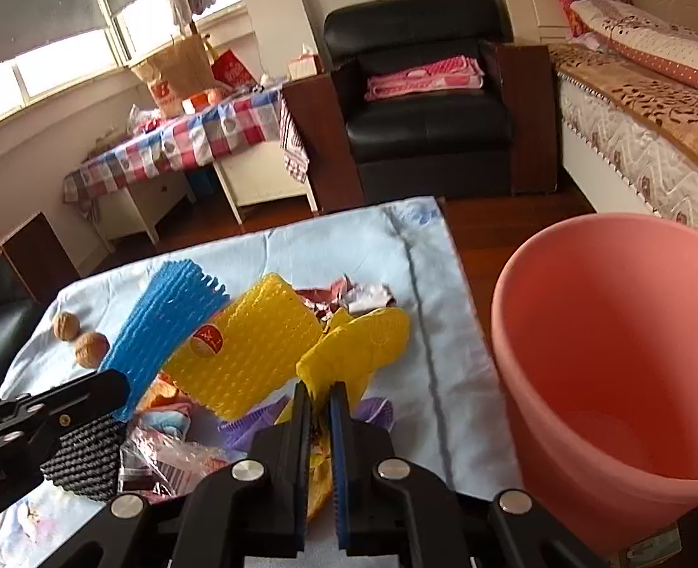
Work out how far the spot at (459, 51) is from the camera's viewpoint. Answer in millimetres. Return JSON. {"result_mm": 1398}
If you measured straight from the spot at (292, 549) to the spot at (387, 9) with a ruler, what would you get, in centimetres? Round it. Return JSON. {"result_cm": 188}
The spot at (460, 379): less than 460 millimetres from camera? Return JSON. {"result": true}
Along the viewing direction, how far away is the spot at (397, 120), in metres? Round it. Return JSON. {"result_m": 1.24}
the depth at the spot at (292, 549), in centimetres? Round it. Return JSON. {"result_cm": 6}
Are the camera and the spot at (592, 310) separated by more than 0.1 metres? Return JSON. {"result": true}
